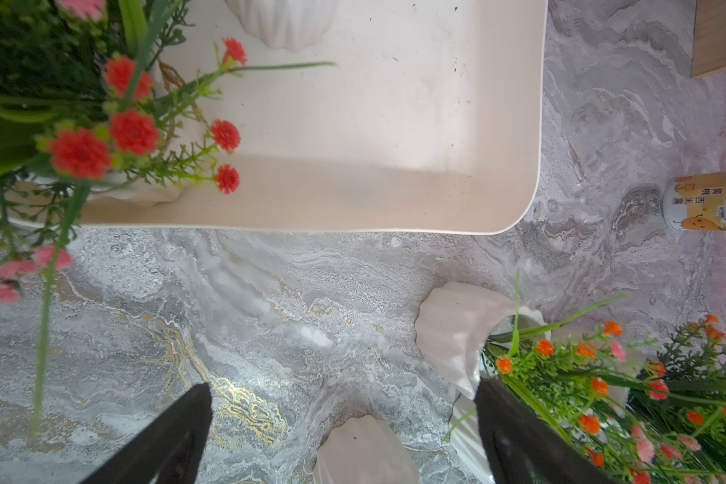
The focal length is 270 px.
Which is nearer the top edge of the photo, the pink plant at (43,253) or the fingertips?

the pink plant at (43,253)

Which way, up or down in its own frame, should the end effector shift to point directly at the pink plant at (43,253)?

up

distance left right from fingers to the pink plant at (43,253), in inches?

left: 4.0

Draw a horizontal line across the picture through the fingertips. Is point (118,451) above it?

no

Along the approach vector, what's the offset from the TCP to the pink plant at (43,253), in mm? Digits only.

18

